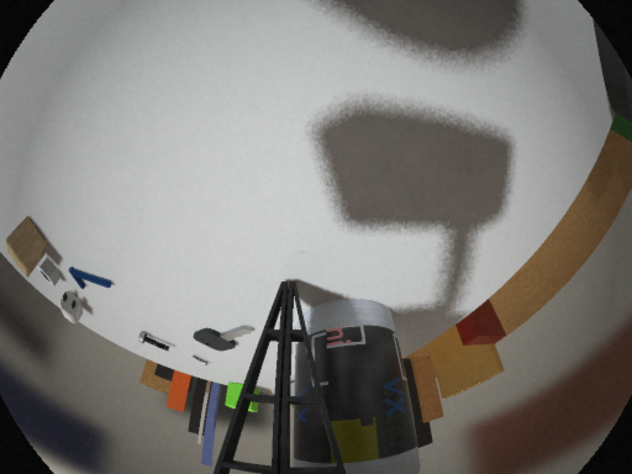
### How far are the surface at x=378, y=203 and the bottle at x=354, y=391 from each other? Measure in centimetres.
7 centimeters

### Estimate the distance from the camera to the bolt at x=143, y=338. Measure in centimetres.
14 centimeters

### Q: distance between the block at x=233, y=395 and the hex key at x=88, y=277? Measure in centimetres.
22 centimeters

### Find the difference in distance from the camera, the bottle at x=354, y=391 versus the surface at x=300, y=16. Measure in centimetres.
3 centimeters

### Measure the straight-line distance from the surface at x=74, y=268 to the bolt at x=143, y=338. Measure in centimetres.
9 centimeters

### Given the block at x=233, y=395 and the surface at x=175, y=386, return the one closer to the camera.
the block at x=233, y=395

### Of the surface at x=378, y=203 and the hex key at x=88, y=277, which has the smaller depth?
the surface at x=378, y=203

### camera to the surface at x=547, y=267 distance pls
Measure in centimetres.
145 centimeters

